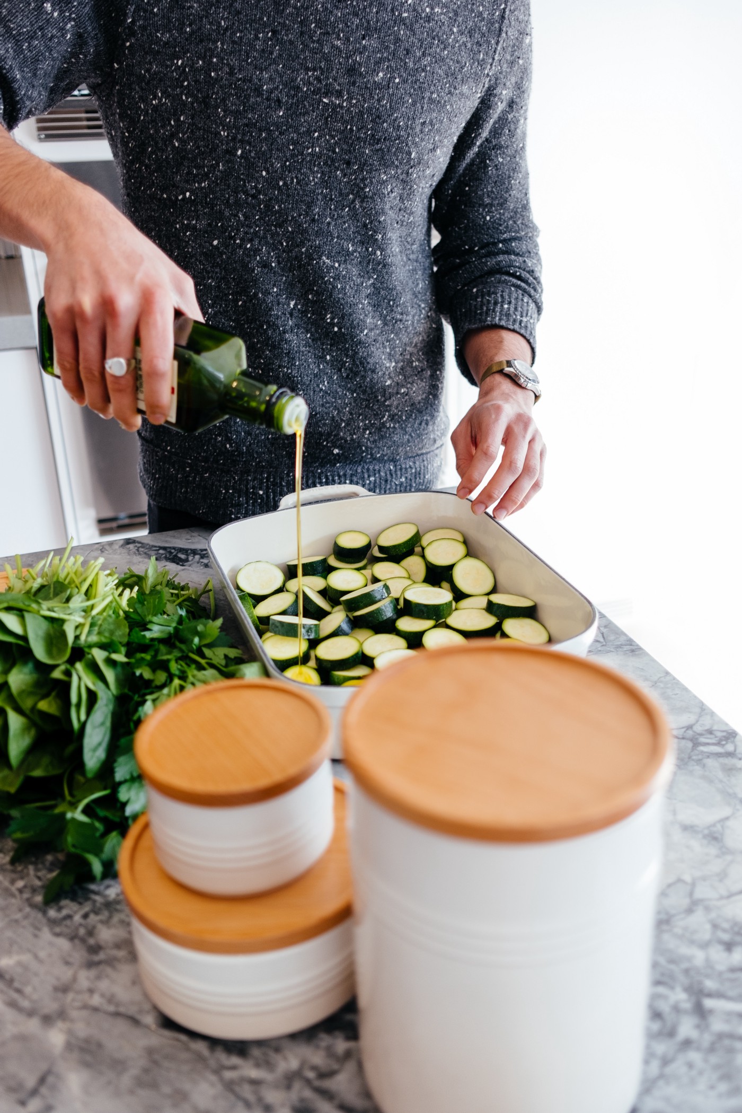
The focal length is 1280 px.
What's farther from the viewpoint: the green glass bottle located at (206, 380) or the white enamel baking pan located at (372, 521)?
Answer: the white enamel baking pan
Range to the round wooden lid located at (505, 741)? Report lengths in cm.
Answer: 65.5 centimetres
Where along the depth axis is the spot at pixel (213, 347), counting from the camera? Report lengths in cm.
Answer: 97.0 centimetres
